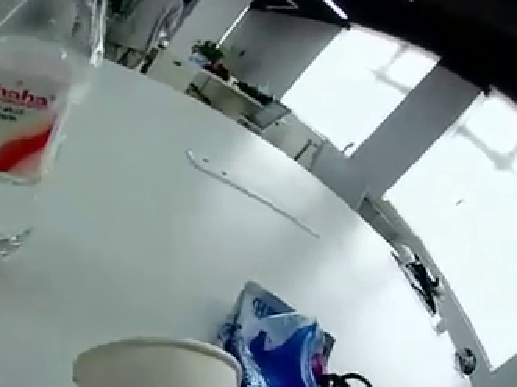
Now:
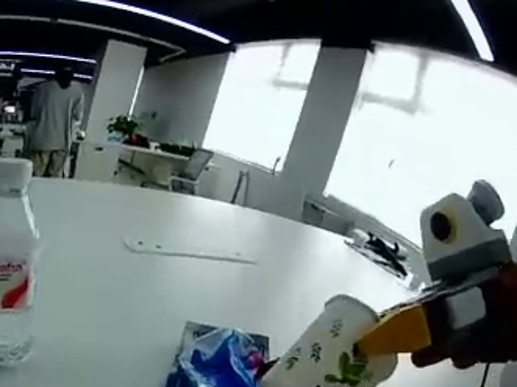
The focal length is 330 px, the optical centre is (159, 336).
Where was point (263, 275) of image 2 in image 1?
[324, 253]
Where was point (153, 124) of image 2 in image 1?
[239, 61]
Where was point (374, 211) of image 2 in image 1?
[423, 238]
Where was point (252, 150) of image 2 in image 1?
[326, 126]
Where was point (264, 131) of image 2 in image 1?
[346, 113]
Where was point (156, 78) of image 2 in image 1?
[257, 22]
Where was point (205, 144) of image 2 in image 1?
[283, 100]
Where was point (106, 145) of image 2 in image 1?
[185, 63]
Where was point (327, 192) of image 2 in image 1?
[386, 197]
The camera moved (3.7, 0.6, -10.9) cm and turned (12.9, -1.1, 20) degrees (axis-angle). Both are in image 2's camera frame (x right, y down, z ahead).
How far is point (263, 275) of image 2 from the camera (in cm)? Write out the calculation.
Match in image 1: (324, 253)
Lens distortion: too large to triangulate
Depth: about 62.9 cm
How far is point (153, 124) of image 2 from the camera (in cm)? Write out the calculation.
Match in image 1: (239, 61)
Lens distortion: too large to triangulate
Depth: about 521.6 cm
